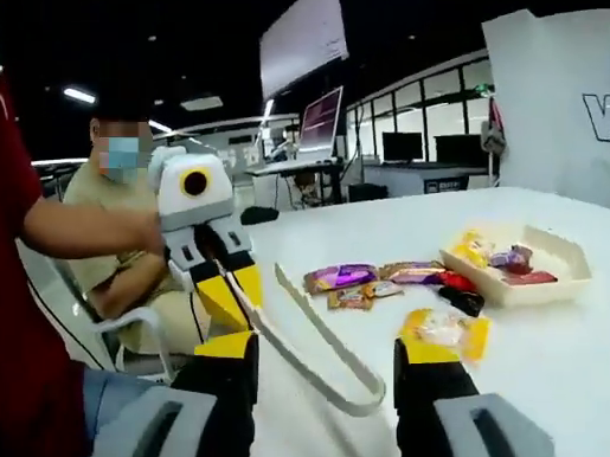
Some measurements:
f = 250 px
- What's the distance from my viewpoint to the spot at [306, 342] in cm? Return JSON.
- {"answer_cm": 17.5}
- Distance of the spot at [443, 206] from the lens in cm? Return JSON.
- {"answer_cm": 48.5}
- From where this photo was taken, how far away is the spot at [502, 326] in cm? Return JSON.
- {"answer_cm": 15.3}
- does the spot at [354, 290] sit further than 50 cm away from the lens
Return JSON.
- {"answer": false}
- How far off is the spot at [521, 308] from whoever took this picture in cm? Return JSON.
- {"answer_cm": 16.4}
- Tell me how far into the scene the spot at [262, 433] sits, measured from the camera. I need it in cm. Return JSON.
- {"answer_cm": 10.3}
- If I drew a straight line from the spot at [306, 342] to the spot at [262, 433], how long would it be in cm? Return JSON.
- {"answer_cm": 8.1}
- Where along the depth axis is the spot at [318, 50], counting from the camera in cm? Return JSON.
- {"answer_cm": 66.7}
